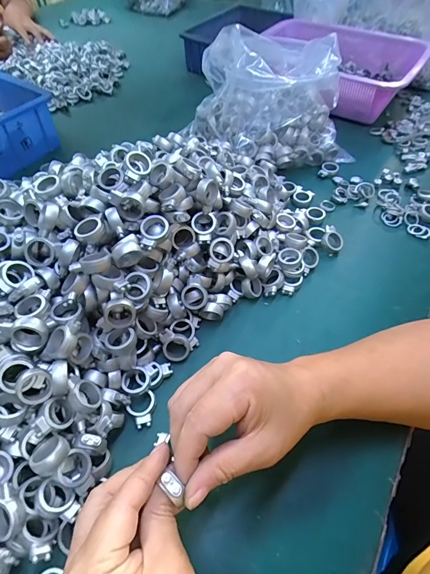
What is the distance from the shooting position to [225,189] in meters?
0.37

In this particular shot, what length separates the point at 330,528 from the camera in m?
0.26

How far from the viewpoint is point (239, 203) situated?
1.214 ft

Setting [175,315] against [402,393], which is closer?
[402,393]

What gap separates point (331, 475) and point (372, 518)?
0.04 m

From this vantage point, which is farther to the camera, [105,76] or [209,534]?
[105,76]

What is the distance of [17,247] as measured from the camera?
0.30m

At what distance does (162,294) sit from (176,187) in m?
0.10

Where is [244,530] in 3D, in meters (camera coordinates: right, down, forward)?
(0.022, 0.182, 0.254)

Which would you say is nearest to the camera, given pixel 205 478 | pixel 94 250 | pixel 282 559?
pixel 205 478

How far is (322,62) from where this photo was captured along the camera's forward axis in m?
0.42

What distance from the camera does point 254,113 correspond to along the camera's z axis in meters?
0.52

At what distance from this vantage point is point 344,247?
0.42 metres

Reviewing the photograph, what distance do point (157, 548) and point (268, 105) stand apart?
0.54 m

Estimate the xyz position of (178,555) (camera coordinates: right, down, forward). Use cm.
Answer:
(-2.0, 14.4, 18.1)

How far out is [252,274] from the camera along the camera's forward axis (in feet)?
1.17

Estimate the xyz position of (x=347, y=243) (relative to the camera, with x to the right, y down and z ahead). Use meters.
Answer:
(0.166, -0.055, 0.424)

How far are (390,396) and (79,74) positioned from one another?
2.629 feet

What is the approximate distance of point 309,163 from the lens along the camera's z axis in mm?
524

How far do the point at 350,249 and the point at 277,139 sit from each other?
0.20 meters

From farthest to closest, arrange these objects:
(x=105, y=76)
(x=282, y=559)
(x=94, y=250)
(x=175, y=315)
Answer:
1. (x=105, y=76)
2. (x=175, y=315)
3. (x=94, y=250)
4. (x=282, y=559)

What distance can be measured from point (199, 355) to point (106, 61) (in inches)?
28.98

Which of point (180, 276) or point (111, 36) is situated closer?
point (180, 276)
